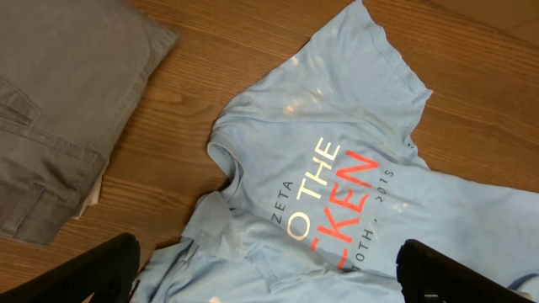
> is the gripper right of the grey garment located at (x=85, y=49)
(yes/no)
yes
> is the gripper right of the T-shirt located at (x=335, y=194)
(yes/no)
no
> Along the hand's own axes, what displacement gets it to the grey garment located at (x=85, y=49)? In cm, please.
left by 18.1 cm / up by 4.6 cm / forward by 21.0 cm
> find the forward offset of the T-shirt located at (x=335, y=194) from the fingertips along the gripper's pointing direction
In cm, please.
25.2 cm
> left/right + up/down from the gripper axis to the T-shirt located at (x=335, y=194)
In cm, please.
right by 9.2 cm / down by 15.1 cm
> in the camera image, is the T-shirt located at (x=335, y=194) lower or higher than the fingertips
higher
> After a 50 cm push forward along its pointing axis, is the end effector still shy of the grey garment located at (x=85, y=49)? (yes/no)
no
